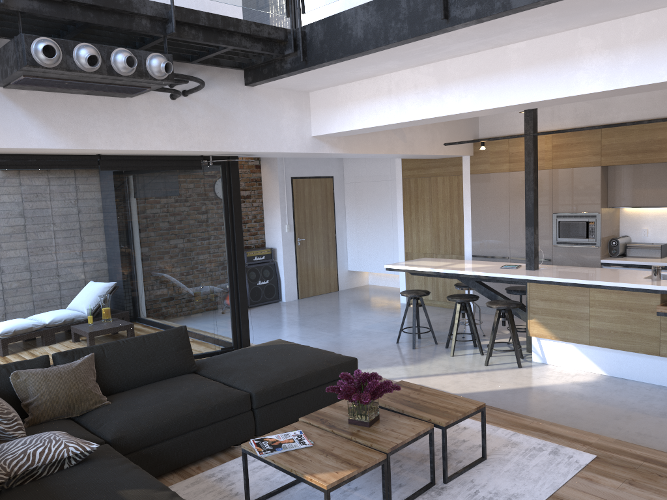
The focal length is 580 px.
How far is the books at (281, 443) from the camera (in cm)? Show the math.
Endpoints: (253, 448), (306, 436)
True span ~ 27.8 cm
Apparent span = sqrt((306 - 253)**2 + (448 - 436)**2) = 54 px
Depth = focal length * true span / apparent span = 580 * 27.8 / 54 = 298.6 cm
